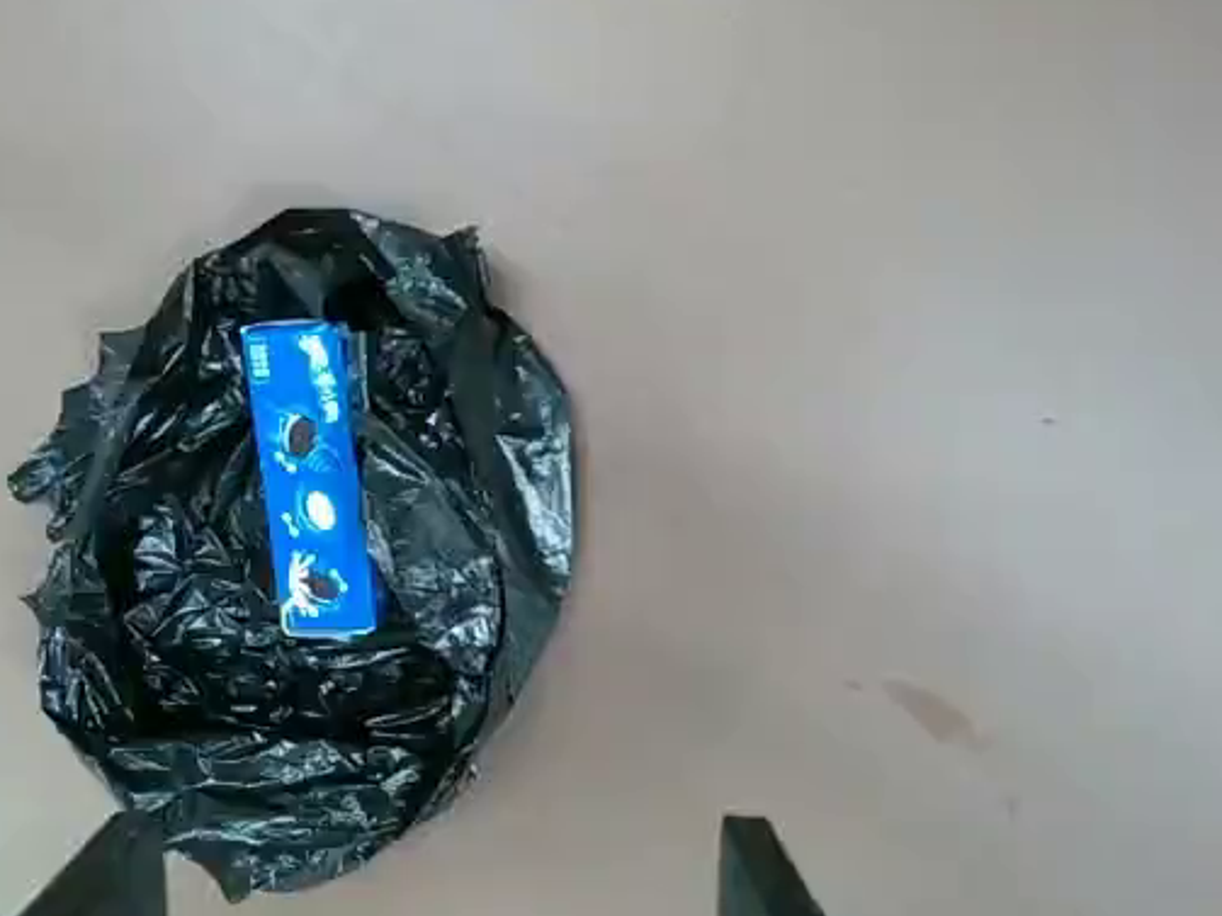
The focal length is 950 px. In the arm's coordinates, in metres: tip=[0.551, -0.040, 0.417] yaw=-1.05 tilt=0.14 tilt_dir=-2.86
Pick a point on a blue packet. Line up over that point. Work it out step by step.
Blue packet: pixel (295, 358)
Going straight down, the gripper lands at: (516, 440)
Offset right in the picture ≈ -0.115 m
Offset up in the picture ≈ 0.046 m
Picture right, in the arm's axes = (cos(yaw), sin(yaw)) = (cos(-1.05), sin(-1.05)) = (0.498, -0.867)
Picture up, in the arm's axes = (-sin(yaw), cos(yaw)) = (0.867, 0.498)
Move = offset right · picture right + offset up · picture up = -0.115 · (0.498, -0.867) + 0.046 · (0.867, 0.498) = (-0.017, 0.123) m
New position = tip + move = (0.551, -0.040) + (-0.017, 0.123) = (0.534, 0.083) m
Distance to move = √((-0.017)² + 0.123²) = 0.124 m
Already lined up (within 0.02 m)? 0.124 ≥ 0.02, so no
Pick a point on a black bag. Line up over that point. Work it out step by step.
Black bag: pixel (285, 754)
Going straight down, the gripper lands at: (516, 440)
Offset right in the picture ≈ -0.140 m
Offset up in the picture ≈ -0.194 m
Picture right, in the arm's axes = (cos(yaw), sin(yaw)) = (cos(-1.05), sin(-1.05)) = (0.498, -0.867)
Picture up, in the arm's axes = (-sin(yaw), cos(yaw)) = (0.867, 0.498)
Move = offset right · picture right + offset up · picture up = -0.140 · (0.498, -0.867) + (-0.194) · (0.867, 0.498) = (-0.238, 0.025) m
New position = tip + move = (0.551, -0.040) + (-0.238, 0.025) = (0.313, -0.015) m
Distance to move = √((-0.238)² + 0.025²) = 0.239 m
Already lined up (within 0.02 m)? 0.239 ≥ 0.02, so no
